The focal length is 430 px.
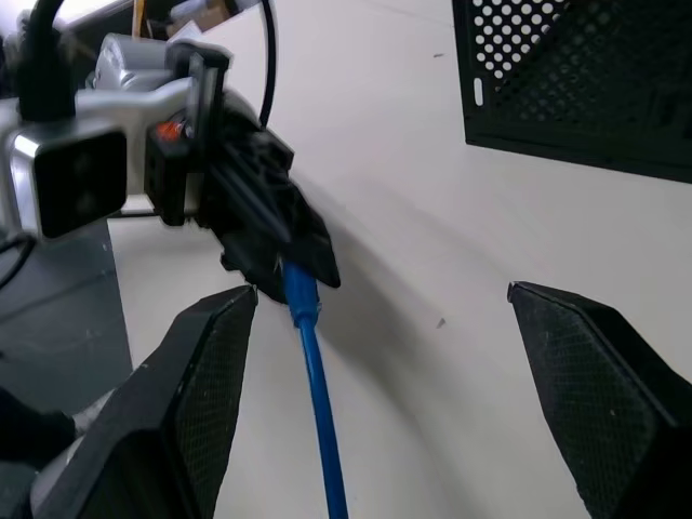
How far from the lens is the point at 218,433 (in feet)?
0.248

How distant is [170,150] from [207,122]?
1.9 cm

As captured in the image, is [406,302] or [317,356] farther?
[406,302]

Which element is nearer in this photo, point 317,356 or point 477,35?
point 317,356

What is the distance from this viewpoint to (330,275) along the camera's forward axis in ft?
0.498

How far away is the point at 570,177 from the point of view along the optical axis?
0.862ft

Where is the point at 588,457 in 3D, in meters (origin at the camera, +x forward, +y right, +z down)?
(0.072, 0.042, 0.034)

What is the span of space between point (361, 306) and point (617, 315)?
170mm

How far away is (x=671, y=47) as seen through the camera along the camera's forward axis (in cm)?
19.6

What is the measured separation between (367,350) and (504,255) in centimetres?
9.3

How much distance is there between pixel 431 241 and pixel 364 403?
0.105 metres

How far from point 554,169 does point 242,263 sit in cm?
20.8

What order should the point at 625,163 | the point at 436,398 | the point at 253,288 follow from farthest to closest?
the point at 625,163, the point at 436,398, the point at 253,288

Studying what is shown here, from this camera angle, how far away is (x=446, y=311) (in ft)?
0.729

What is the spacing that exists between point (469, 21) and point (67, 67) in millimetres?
204

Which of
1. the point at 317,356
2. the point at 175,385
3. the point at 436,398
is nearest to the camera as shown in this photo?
the point at 175,385

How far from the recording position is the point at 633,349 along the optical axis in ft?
0.221

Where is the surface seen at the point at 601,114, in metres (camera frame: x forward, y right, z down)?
(0.237, 0.147, -0.082)

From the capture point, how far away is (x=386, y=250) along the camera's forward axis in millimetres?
262

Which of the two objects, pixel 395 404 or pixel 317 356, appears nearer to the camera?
pixel 317 356

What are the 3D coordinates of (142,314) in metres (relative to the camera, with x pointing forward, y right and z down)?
(0.292, -0.136, 0.038)

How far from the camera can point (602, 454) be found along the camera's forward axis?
0.068m

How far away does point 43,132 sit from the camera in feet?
0.525
